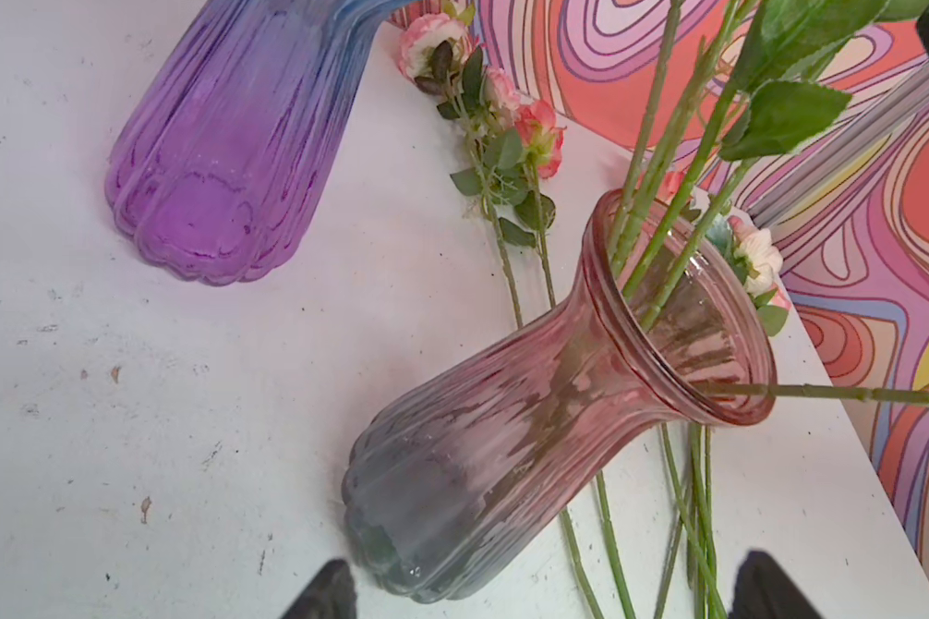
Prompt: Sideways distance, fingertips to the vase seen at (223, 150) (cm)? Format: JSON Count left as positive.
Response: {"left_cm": 14.8}

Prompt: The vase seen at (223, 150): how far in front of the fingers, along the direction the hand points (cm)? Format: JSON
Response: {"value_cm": 22.3}

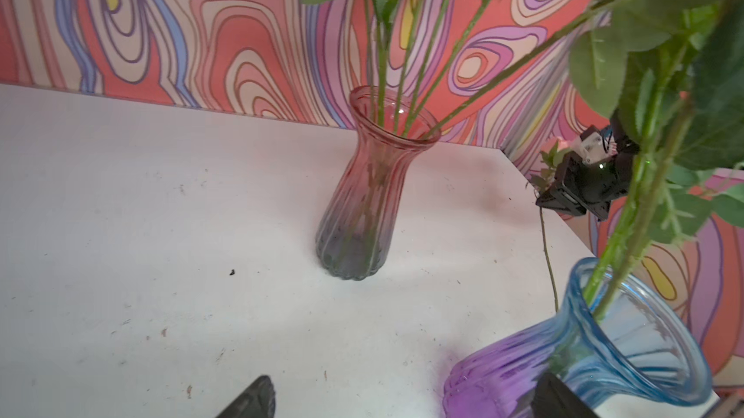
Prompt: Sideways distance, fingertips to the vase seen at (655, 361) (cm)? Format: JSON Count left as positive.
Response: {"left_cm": -18.6}

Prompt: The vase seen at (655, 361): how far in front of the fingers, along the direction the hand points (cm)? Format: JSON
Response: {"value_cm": 8.5}

